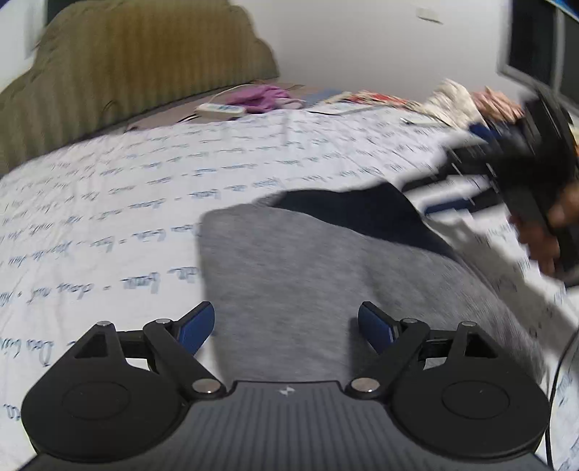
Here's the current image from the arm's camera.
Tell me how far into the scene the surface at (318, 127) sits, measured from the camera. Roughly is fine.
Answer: 58 centimeters
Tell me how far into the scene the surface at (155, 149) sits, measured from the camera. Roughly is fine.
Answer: 46 centimeters
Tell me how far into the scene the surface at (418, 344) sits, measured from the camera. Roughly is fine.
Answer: 8 centimeters
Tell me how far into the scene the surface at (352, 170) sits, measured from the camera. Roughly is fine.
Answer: 41 centimeters
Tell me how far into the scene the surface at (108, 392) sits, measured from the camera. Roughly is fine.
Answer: 5 centimeters
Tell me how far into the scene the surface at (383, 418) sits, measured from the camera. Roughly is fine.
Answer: 5 centimeters
